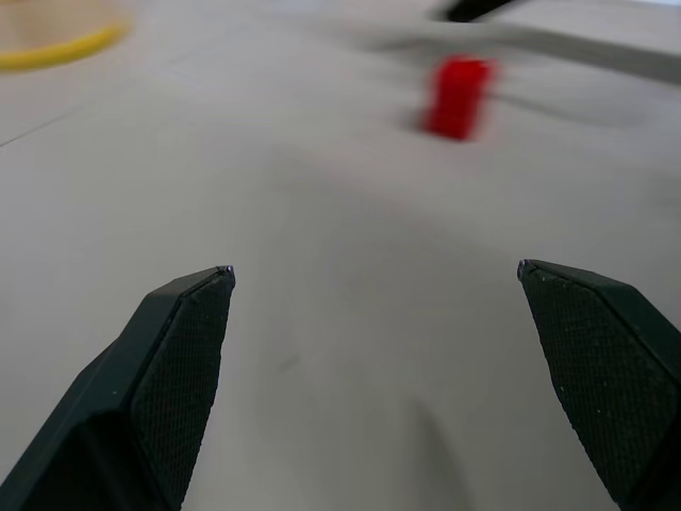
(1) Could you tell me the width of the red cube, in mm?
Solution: 30
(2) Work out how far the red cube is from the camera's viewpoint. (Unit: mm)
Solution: 239
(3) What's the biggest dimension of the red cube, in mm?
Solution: 45
